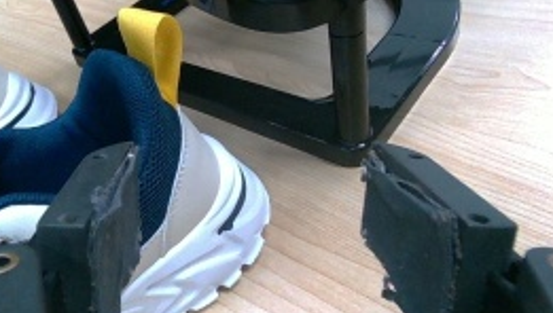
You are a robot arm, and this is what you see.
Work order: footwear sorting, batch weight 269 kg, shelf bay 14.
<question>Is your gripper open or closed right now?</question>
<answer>My gripper is open, with a wide gap between its two fingers.</answer>
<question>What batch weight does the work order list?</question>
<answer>The work order lists a batch weight of 269 kg.</answer>
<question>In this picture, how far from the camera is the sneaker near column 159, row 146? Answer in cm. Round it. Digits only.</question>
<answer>16</answer>
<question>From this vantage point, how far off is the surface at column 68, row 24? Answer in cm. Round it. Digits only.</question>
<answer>35</answer>
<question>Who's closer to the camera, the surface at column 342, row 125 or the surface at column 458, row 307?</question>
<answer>surface at column 458, row 307</answer>
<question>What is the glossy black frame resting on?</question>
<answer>A light wood-look surface.</answer>
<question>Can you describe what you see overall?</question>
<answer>A sneaker with a dark blue lining, a beige heel, a chunky white sole and a yellow pull tab sits on a light wood-look surface, with part of another white shoe at the left edge. Behind it stands a glossy black frame with upright posts. Two worn black gripper fingers reach in from the lower left and lower right.</answer>
